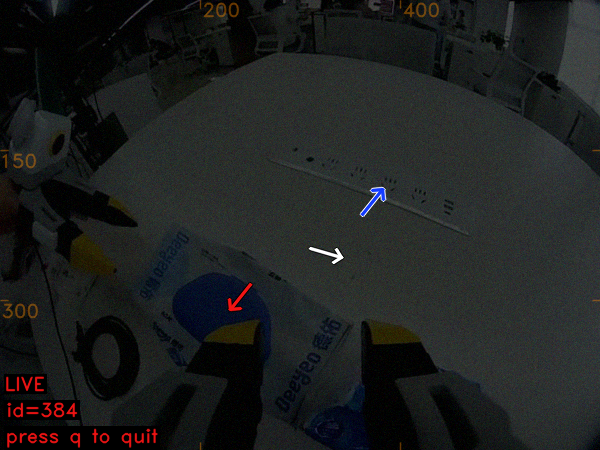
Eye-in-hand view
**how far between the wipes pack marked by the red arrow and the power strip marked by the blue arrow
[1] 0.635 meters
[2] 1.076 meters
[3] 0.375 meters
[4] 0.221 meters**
4

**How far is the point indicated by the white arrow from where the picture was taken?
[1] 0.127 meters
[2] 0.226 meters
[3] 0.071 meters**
2

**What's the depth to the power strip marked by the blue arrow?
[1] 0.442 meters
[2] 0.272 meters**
2

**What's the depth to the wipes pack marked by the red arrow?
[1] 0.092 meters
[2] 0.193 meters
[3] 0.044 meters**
2

